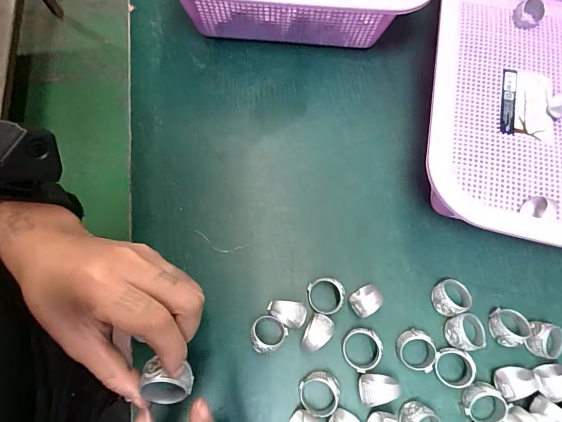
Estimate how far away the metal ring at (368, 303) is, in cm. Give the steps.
Edges: (352, 310), (380, 292)
Physical size ≈ 2.3 cm
Size in pixels = sqrt((380 - 352)^2 + (310 - 292)^2) = 33 px
Focal length ≈ 370 px
Depth = focal length * physical size / size in pixels = 370 * 2.3 / 33 = 25.8 cm
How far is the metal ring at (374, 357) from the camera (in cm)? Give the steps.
Edges: (362, 327), (362, 373)
Physical size ≈ 3.2 cm
Size in pixels = 373 - 327 = 46 px
Depth = focal length * physical size / size in pixels = 370 * 3.2 / 46 = 25.7 cm
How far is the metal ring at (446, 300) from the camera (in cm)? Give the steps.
Edges: (430, 298), (472, 298)
Physical size ≈ 3.0 cm
Size in pixels = 472 - 430 = 42 px
Depth = focal length * physical size / size in pixels = 370 * 3.0 / 42 = 26.4 cm
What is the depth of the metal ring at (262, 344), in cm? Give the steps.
Edges: (268, 314), (268, 352)
Physical size ≈ 2.7 cm
Size in pixels = 352 - 314 = 38 px
Depth = focal length * physical size / size in pixels = 370 * 2.7 / 38 = 26.3 cm
